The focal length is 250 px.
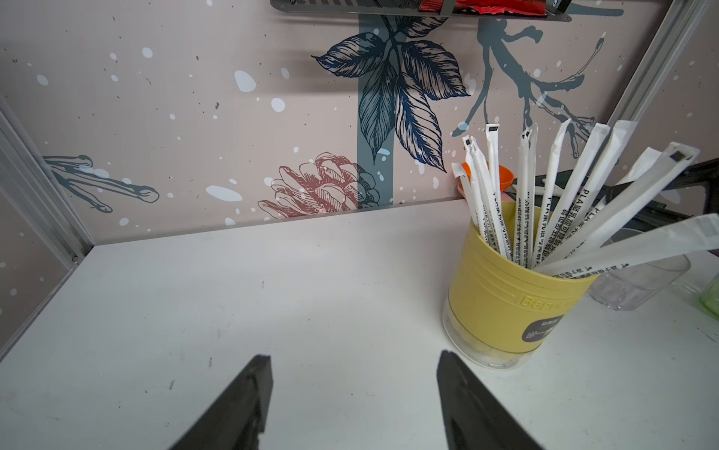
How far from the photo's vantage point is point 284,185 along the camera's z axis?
0.534m

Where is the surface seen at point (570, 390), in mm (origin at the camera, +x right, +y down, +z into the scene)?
(244, 181, 285)

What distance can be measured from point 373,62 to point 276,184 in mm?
290

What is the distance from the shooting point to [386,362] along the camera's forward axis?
0.305 metres

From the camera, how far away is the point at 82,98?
1.254 feet

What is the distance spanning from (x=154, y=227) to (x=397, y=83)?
0.553 meters

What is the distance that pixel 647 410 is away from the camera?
0.272m

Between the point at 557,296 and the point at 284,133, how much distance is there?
46.5 cm

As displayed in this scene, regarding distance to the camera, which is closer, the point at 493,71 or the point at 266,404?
the point at 266,404

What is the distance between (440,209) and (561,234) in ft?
1.015

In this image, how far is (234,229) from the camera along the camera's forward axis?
0.494m

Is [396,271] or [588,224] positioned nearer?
[588,224]

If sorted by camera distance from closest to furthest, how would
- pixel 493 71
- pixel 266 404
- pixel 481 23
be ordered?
pixel 266 404 → pixel 481 23 → pixel 493 71

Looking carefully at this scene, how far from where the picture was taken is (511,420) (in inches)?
2.51

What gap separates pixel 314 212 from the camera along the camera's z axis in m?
0.578

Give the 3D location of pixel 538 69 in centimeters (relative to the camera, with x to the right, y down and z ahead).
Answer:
(40.5, -30.9, 55.5)

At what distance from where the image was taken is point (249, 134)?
471 millimetres
